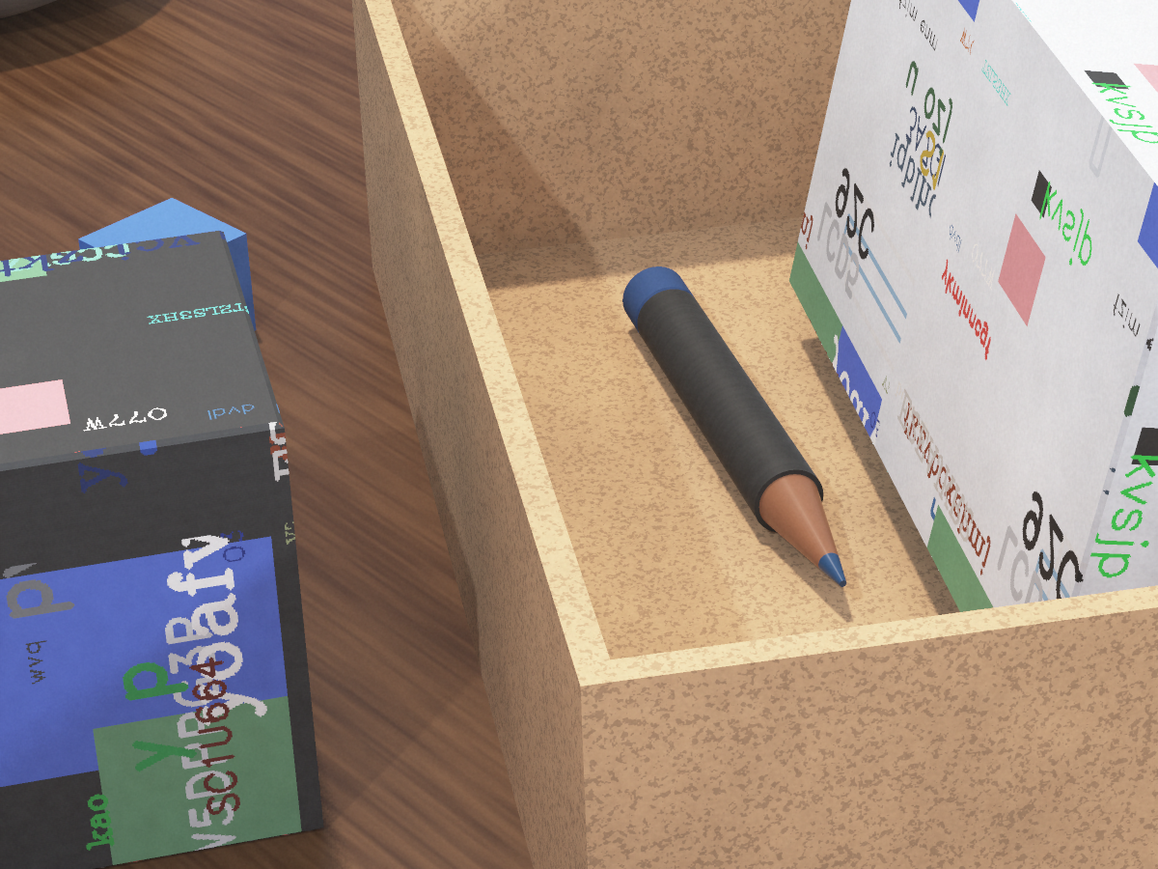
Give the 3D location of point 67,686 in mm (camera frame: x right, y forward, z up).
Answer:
(-79, 457, -39)

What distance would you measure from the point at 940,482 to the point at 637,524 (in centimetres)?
6.4

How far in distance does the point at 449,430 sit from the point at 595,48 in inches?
5.23

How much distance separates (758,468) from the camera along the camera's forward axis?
0.545 m

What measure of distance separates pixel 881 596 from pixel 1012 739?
4.85 inches

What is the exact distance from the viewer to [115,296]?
1.568ft

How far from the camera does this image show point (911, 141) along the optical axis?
53.8 cm

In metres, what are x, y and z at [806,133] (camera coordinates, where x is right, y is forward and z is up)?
(0.049, 0.644, 0.065)

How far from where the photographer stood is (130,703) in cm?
46.2

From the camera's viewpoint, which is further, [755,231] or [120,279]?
[755,231]

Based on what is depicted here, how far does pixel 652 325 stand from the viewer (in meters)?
0.595

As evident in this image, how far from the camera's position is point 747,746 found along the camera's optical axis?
1.312 feet

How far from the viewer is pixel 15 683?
45.5cm

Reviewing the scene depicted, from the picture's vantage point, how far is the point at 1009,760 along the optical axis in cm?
41.0

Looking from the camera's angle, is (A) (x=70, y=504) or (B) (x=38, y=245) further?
(B) (x=38, y=245)

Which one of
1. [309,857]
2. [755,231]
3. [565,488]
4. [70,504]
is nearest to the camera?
[70,504]

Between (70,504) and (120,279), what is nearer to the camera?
(70,504)

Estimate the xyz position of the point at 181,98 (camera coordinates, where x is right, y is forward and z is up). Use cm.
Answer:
(-9.7, 72.4, 8.2)

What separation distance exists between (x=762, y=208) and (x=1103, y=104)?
0.196 meters

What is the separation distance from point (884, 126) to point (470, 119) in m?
0.110

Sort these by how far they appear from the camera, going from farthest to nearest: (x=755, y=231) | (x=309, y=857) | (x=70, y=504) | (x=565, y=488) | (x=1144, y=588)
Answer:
(x=755, y=231)
(x=565, y=488)
(x=309, y=857)
(x=70, y=504)
(x=1144, y=588)

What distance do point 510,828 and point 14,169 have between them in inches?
10.78

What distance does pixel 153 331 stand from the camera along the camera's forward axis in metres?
0.468
